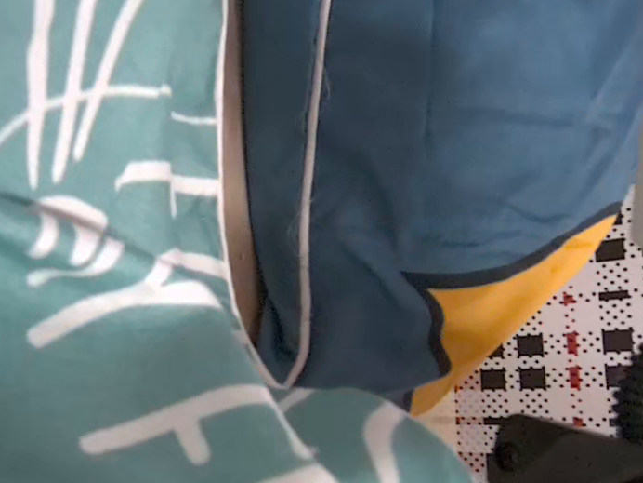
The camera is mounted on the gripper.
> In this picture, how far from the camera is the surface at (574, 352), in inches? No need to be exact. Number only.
27
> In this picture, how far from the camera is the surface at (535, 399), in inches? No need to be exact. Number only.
27
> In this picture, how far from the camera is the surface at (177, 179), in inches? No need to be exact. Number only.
6
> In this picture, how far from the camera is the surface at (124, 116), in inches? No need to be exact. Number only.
5
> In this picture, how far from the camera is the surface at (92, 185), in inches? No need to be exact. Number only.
5
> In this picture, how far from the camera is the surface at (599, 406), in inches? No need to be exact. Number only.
27
